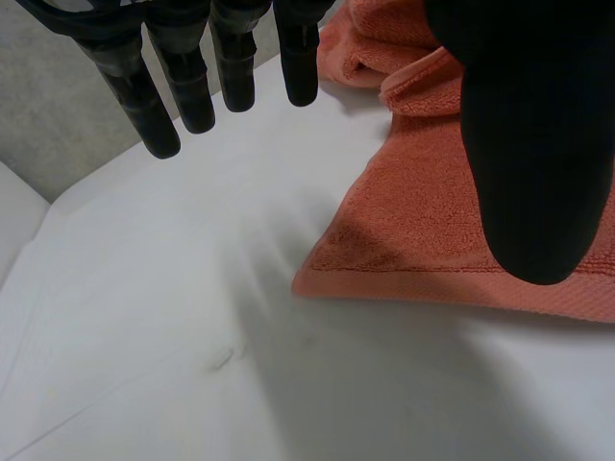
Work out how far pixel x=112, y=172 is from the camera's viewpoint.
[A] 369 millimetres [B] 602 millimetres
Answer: B
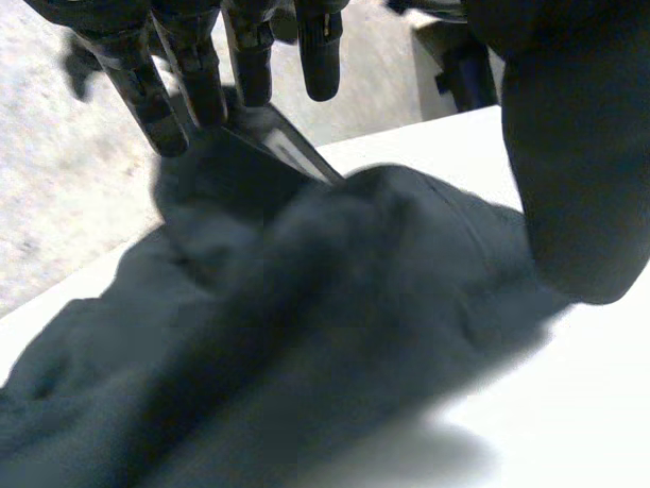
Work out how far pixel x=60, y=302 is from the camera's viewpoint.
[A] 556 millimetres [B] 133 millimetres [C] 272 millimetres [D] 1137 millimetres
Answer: A
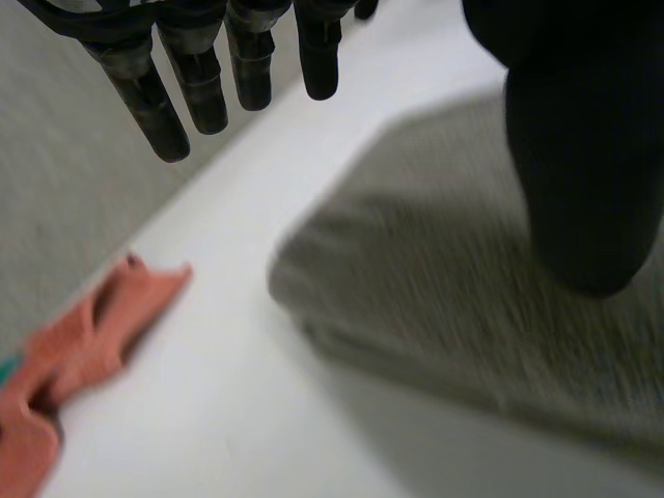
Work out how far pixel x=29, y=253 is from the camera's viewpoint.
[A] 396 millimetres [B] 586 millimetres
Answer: B
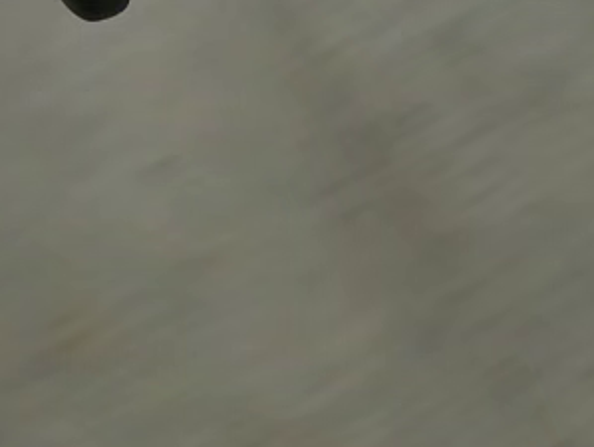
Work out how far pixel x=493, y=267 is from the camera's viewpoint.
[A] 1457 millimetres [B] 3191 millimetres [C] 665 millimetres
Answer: C
